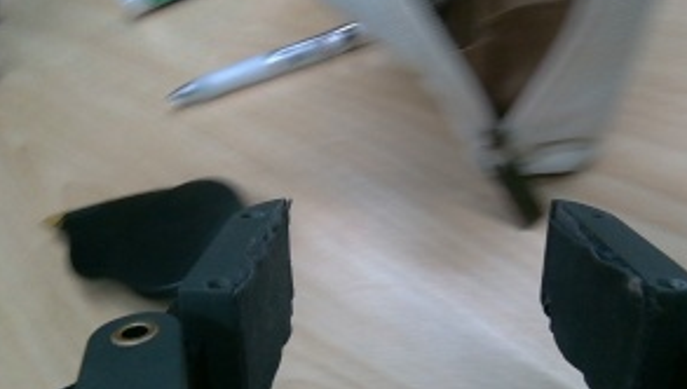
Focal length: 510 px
### Seen from the camera, which is farther off, the pen at pixel column 268, row 62 or pixel column 660, row 8?
the pen at pixel column 268, row 62

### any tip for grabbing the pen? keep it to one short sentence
Close the jaws across its narrow barrel near the middle, gently so it doesn't roll away.

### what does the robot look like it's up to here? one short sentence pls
It seems to be moving its open gripper over a wooden table, maybe to pick up or work with an open pouch-like item.

### Would pixel column 627, row 296 be more than 100 millimetres from the camera in this shot? True or false?
false

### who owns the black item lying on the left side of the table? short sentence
Can't tell from the photo, nothing visible shows who owns it.

